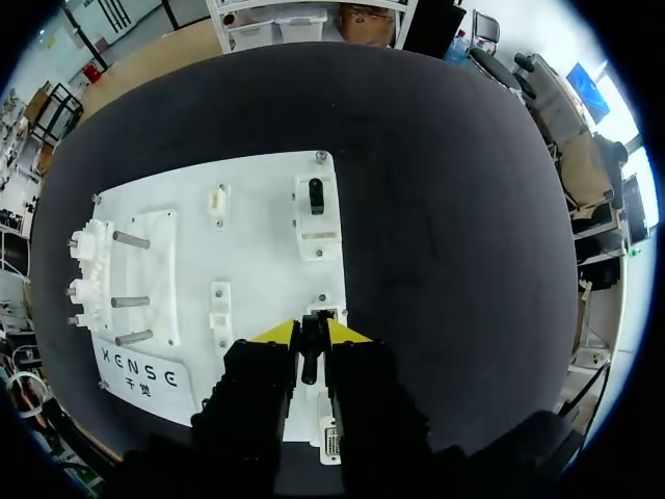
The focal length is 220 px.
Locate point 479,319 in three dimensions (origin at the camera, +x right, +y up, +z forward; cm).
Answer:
(15.6, -7.5, 16.5)

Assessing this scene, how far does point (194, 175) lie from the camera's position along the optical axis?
0.17m

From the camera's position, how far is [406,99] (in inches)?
8.14

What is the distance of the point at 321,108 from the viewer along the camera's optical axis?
0.20 meters

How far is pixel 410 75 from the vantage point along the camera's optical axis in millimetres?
218

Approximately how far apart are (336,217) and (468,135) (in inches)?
8.46

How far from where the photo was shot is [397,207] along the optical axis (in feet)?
0.59

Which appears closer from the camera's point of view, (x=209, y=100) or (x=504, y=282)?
(x=504, y=282)

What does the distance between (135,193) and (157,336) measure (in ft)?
0.48

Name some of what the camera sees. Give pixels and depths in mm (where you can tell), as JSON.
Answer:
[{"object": "slim black plug", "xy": [310, 359]}, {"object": "small socket", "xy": [324, 308], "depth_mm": 140}]

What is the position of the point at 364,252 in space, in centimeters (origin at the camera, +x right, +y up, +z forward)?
(3.5, -0.7, 17.3)

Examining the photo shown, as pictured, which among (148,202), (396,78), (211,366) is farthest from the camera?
(396,78)

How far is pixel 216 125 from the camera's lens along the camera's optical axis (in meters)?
0.19

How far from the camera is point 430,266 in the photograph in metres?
0.17

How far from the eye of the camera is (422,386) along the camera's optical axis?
0.15 metres

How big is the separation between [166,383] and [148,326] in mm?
56

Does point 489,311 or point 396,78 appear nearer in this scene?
point 489,311

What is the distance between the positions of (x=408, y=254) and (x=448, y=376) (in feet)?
0.42
